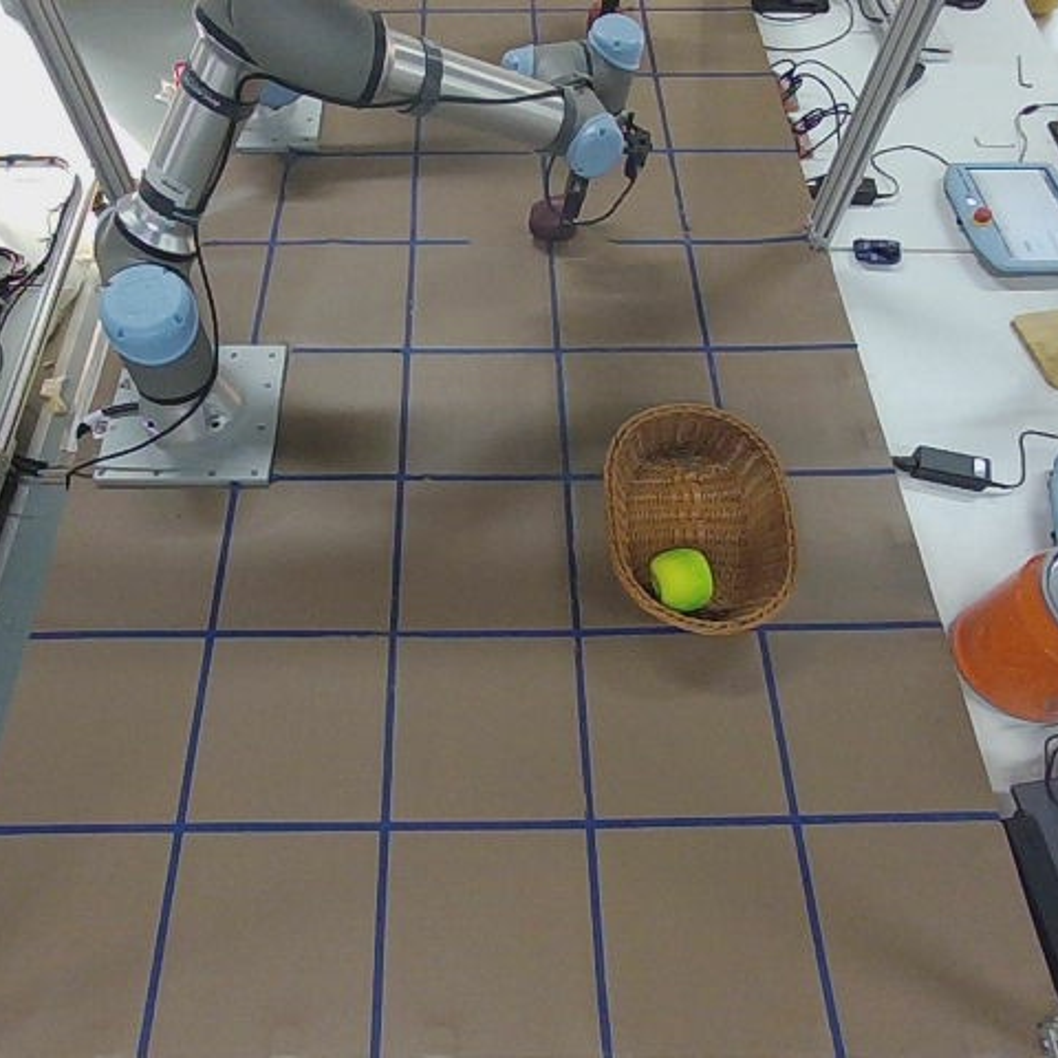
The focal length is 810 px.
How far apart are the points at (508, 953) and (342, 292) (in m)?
1.012
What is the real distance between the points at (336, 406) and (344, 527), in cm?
21.5
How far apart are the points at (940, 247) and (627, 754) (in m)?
1.170
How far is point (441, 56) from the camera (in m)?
0.900
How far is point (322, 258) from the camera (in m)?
1.396
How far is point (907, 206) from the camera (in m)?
1.570
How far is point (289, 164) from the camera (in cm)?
151.6
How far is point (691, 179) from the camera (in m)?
1.503
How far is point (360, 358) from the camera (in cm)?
129.6
